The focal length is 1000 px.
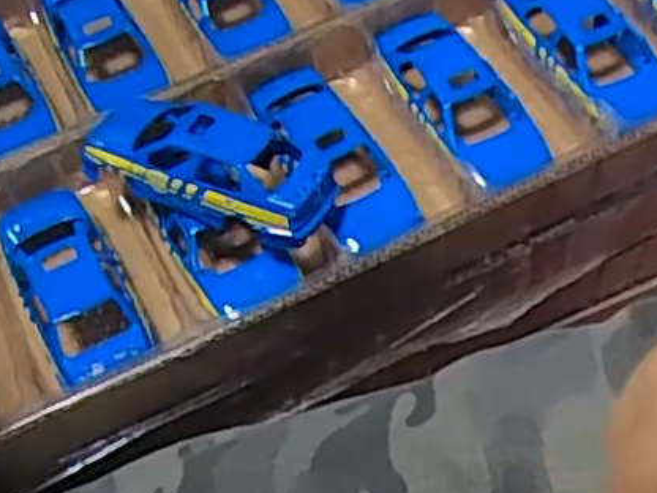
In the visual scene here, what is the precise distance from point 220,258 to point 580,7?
0.24 m

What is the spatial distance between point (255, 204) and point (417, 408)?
123 mm

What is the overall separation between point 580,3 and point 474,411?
26.2cm

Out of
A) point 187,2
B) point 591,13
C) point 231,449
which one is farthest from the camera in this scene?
point 187,2

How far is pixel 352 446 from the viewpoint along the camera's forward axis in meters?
0.43

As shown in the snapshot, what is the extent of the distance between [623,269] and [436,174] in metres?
0.14

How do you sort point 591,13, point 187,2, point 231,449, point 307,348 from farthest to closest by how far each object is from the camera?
point 187,2
point 591,13
point 307,348
point 231,449

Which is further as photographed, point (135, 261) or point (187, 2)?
point (187, 2)

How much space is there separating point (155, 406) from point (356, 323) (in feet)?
0.36

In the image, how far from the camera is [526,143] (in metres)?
0.53

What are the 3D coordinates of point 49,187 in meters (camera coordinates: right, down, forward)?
(-0.157, -0.033, 0.557)

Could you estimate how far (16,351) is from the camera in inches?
19.56

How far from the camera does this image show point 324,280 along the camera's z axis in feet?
1.56

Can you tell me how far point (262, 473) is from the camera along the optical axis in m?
0.43

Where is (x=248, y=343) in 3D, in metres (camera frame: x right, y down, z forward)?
(-0.038, 0.047, 0.479)

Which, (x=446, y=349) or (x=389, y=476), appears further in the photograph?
(x=446, y=349)

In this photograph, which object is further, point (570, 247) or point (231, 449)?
point (570, 247)

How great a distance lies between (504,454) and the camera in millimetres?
402

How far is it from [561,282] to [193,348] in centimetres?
22.6

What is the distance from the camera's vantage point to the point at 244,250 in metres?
0.54

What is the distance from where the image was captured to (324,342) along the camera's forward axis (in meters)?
0.51

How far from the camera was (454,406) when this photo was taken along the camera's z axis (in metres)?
0.42

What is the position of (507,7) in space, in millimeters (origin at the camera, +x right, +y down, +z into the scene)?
(105, -140, 585)
